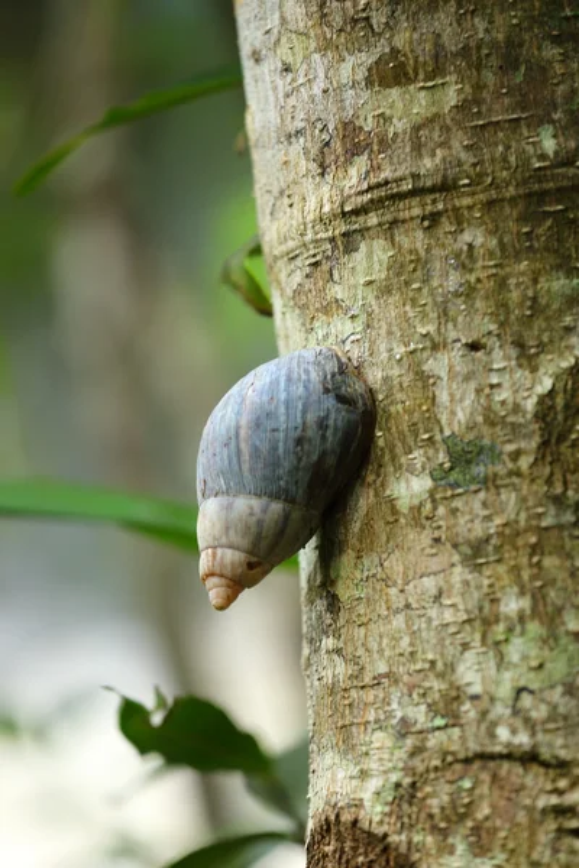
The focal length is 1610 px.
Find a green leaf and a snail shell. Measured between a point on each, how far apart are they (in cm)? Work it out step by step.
Green leaf: pixel (130, 116), depth ≈ 44.2 cm
Snail shell: pixel (275, 463), depth ≈ 30.6 cm
Difference across the image ≈ 10.1 cm
Depth difference = 44.2 − 30.6 = 13.6 cm
Total distance = √(difference across the image² + depth difference²) = √(10.1² + 13.6²) = 16.9 cm
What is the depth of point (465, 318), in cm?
30.3
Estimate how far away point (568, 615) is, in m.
0.28
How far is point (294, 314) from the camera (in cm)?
33.6
